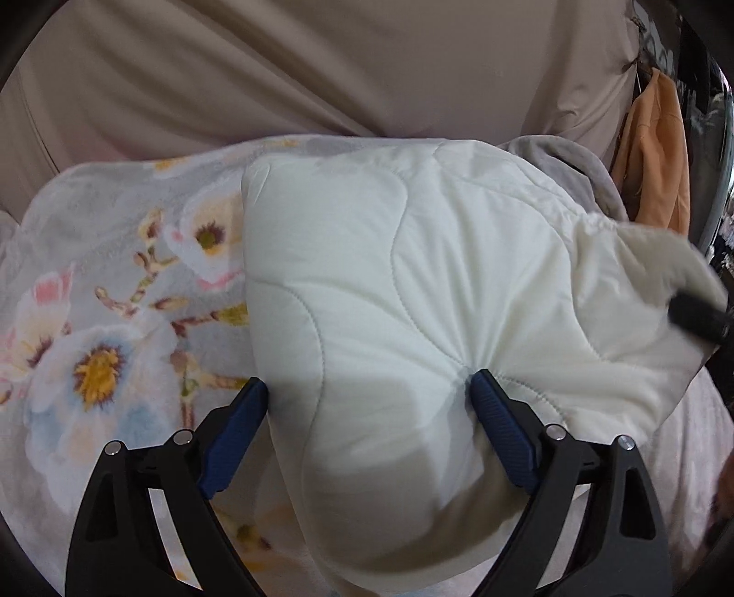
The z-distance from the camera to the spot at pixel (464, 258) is 12.9 centimetres.
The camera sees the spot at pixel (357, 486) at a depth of 8.7 centimetres.
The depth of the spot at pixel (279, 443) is 10.5 centimetres.
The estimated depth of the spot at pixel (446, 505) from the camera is 8.4 centimetres.
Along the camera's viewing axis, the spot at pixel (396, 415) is 9.7 centimetres out.
